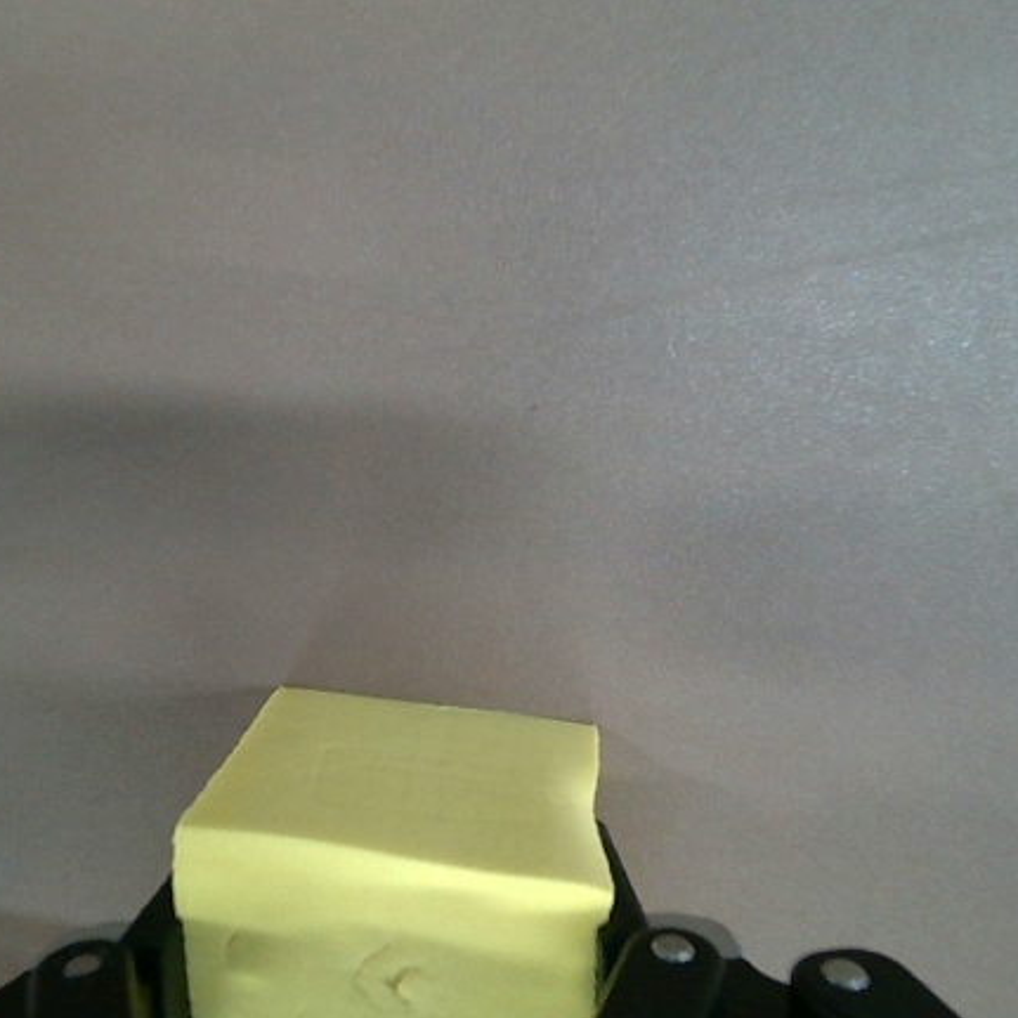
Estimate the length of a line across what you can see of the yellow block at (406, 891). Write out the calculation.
Real size ≈ 5.8 cm
Endpoints: (175, 891), (610, 891)
Apparent size = 610 − 175 = 435 px
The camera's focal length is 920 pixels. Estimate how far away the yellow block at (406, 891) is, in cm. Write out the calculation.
Distance = focal length × real size ÷ apparent size = 920 × 5.8 ÷ 435 = 12.3 cm
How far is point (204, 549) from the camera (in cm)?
17.5
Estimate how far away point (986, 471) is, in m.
0.16
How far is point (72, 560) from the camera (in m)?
0.18
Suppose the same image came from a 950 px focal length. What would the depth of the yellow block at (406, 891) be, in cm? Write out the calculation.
Distance = focal length × real size ÷ apparent size = 950 × 5.8 ÷ 435 = 12.7 cm
